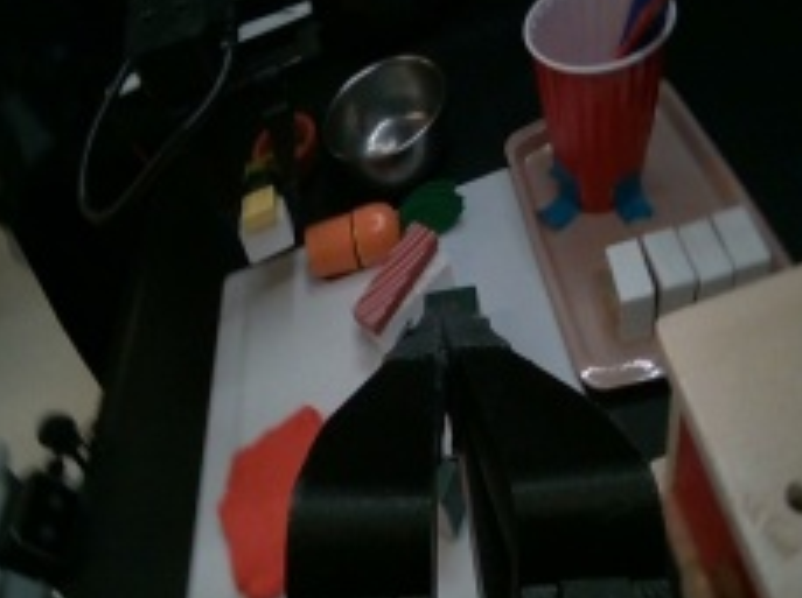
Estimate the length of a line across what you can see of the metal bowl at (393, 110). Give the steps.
True size ≈ 11.5 cm
Edge pixels: (365, 175), (400, 58)
Size in the image = √((400 - 365)² + (175 - 58)²) = 122 px
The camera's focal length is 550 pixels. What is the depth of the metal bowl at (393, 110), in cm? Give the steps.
Depth = focal length × true size / size in the image = 550 × 11.5 / 122 = 51.8 cm
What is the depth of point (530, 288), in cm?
40.0
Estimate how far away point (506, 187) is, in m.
0.465
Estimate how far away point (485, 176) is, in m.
0.480
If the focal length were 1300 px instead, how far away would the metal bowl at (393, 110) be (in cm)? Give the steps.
Depth = focal length × true size / size in the image = 1300 × 11.5 / 122 = 122.5 cm
